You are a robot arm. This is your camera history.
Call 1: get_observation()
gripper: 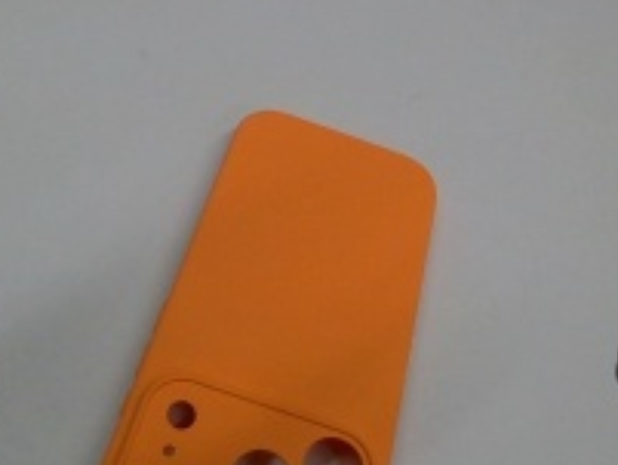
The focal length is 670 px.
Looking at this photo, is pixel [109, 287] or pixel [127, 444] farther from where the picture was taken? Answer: pixel [109, 287]
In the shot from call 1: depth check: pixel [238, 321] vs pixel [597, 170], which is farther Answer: pixel [597, 170]
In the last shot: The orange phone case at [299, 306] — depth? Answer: 20.2 cm
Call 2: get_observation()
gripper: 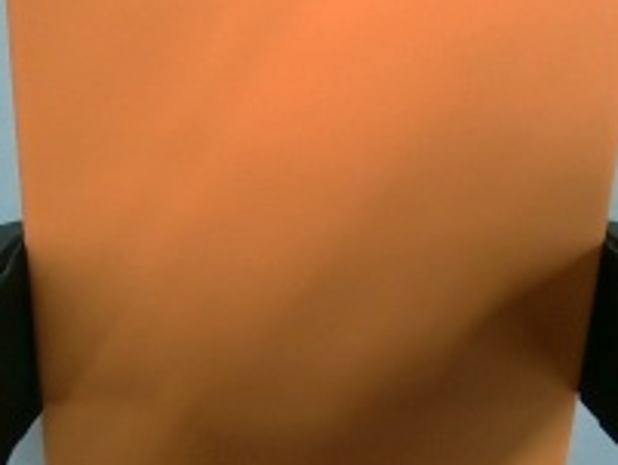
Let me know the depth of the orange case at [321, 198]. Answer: 7.8 cm
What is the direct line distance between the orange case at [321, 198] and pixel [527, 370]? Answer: 3.4 cm
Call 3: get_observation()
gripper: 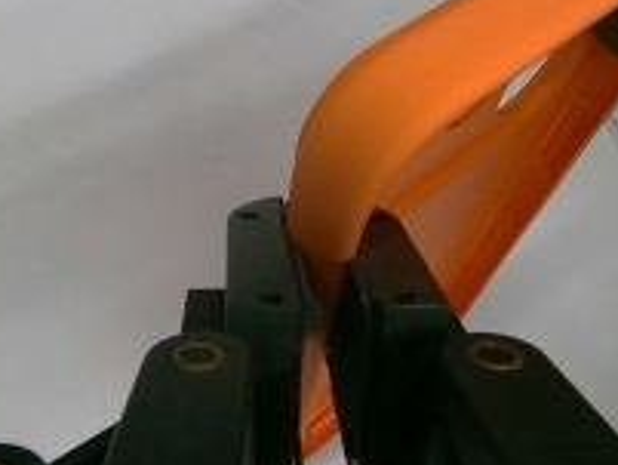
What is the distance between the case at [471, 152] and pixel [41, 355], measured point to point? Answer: 14.3 cm
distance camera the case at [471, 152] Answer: 12.9 cm
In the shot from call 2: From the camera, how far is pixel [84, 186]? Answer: 7.6 cm
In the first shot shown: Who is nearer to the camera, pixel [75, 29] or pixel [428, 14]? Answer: pixel [75, 29]
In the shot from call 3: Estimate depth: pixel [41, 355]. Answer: 19.9 cm
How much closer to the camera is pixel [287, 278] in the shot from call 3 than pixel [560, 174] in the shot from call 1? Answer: 18.8 cm
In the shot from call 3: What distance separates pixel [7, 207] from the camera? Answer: 20.4 cm
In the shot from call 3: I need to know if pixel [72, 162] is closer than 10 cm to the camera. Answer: no
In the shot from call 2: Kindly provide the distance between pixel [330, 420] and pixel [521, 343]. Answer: 2.6 cm
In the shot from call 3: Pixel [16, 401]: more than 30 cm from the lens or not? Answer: no
